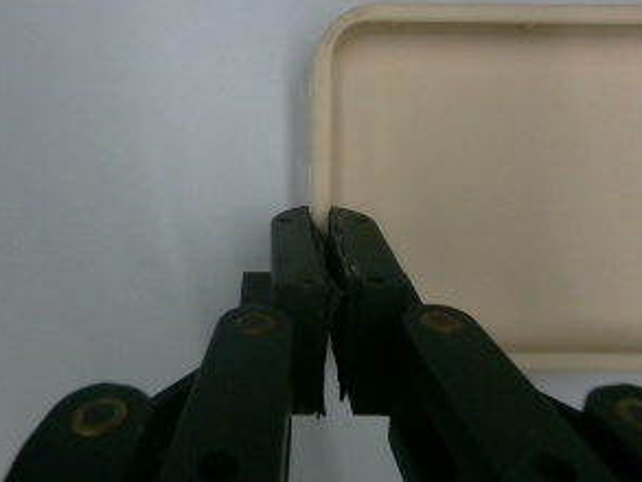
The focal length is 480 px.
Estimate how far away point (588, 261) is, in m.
0.095
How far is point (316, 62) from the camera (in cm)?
9.1
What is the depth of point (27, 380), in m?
0.113
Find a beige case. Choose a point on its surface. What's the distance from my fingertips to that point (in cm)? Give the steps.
Where the fingertips would meet: pixel (315, 246), depth ≈ 11.2 cm
Beige case: pixel (529, 130), depth ≈ 9.4 cm
Forward = object depth - fingertip depth = 9.4 - 11.2 = -1.8 cm
Right of the fingertips ≈ 4.1 cm
Down from the fingertips ≈ -2.4 cm
Distance = √(forward² + right² + down²) = √((-1.8)² + 4.1² + (-2.4)²) = 5.1 cm
